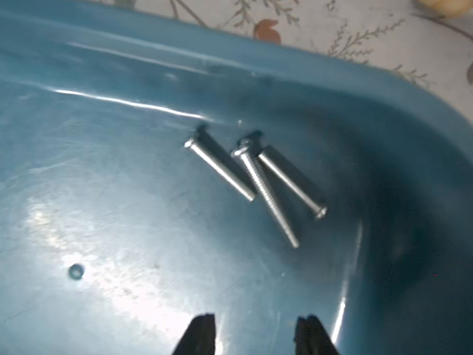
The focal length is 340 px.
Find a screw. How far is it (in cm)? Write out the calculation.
Pixel: (192, 143)
Endpoints: (190, 137), (253, 200)
Apparent span = sqrt((253 - 190)^2 + (200 - 137)^2) = 89 px
Physical span ≈ 3.3 cm
Distance = focal length * physical span / apparent span = 340 * 3.3 / 89 = 12.6 cm
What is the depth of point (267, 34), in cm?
12.7
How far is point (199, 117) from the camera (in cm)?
12.8
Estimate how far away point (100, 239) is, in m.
0.13
